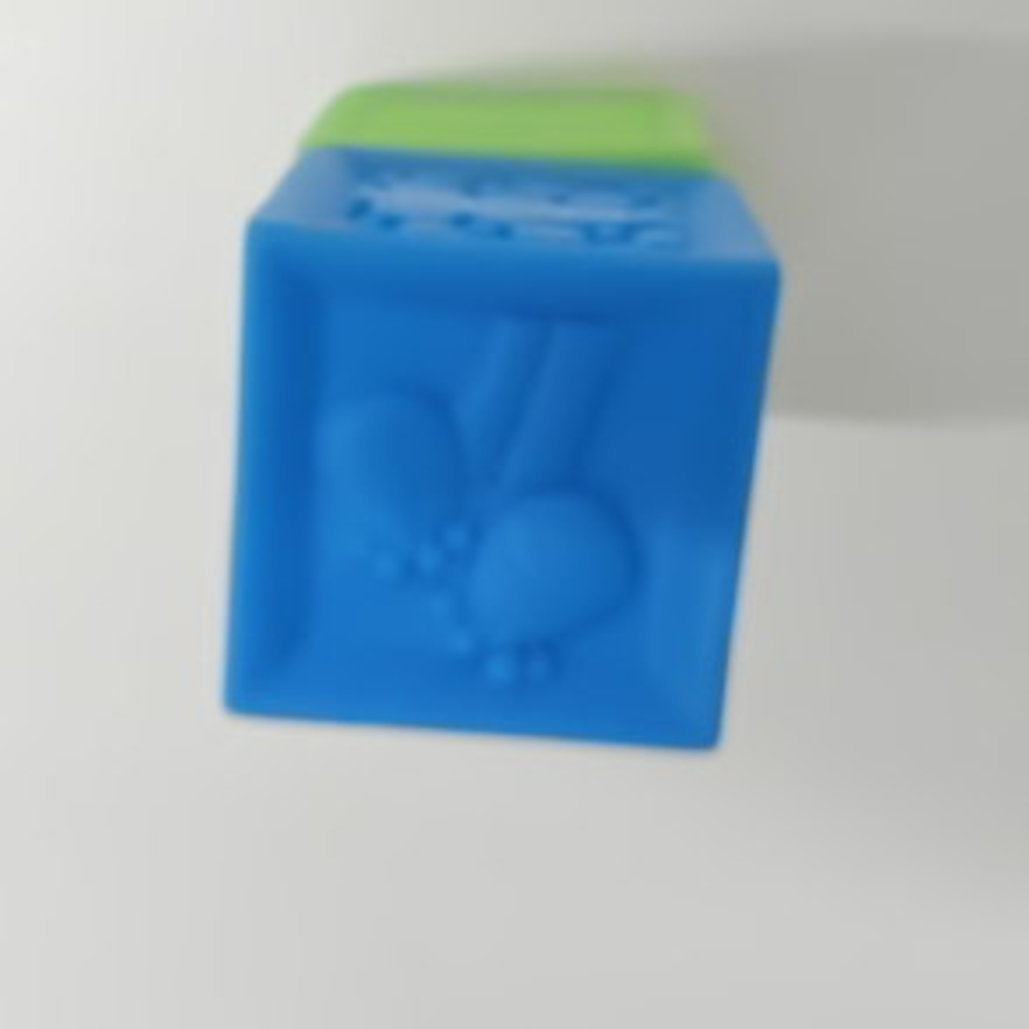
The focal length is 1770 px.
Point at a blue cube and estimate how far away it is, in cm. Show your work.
Pixel: (509, 355)
Edges: (243, 425), (753, 465)
Size in the image = sqrt((753 - 243)^2 + (465 - 425)^2) = 512 px
Actual size: about 5.2 cm
Distance = focal length * actual size / size in the image = 1770 * 5.2 / 512 = 18.0 cm
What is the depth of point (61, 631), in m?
0.29
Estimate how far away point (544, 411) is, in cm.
18.2
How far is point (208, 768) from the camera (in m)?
0.30
